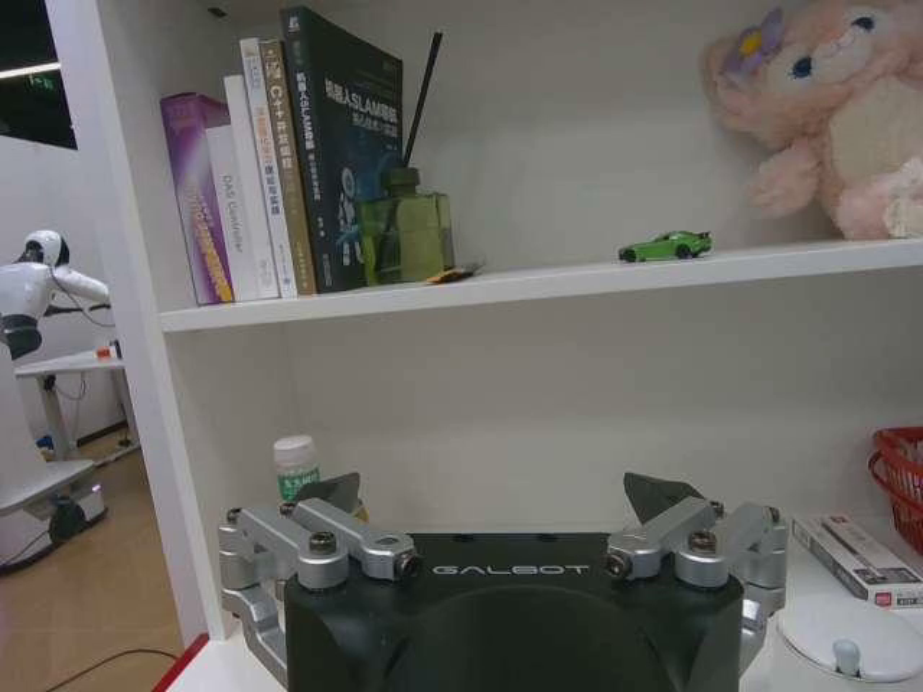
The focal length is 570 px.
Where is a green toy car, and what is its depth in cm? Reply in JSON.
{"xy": [664, 245], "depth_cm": 50.5}
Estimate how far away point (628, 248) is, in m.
0.53
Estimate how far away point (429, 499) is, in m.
0.78
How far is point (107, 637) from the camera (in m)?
1.82
